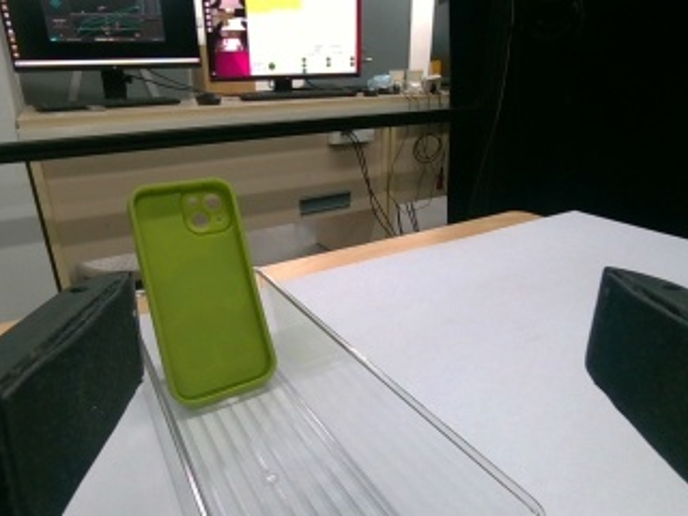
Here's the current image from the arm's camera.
Query: check: width of the lime-green silicone phone case < 30 millimetres?
Result: Nope.
Query: Sanity check: how long is the lime-green silicone phone case really? No need to be exact. Write numbers in words.
Result: One hundred fifty-five millimetres.
Query: What's the depth to the lime-green silicone phone case? No need to be exact. Write numbers in words.
Result: Three hundred thirty-eight millimetres.
